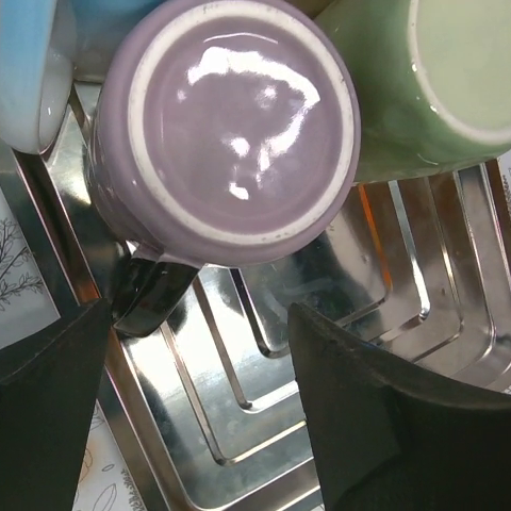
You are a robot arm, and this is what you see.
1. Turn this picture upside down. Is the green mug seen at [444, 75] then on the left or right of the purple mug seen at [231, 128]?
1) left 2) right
1
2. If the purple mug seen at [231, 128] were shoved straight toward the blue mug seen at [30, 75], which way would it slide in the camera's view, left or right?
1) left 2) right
1
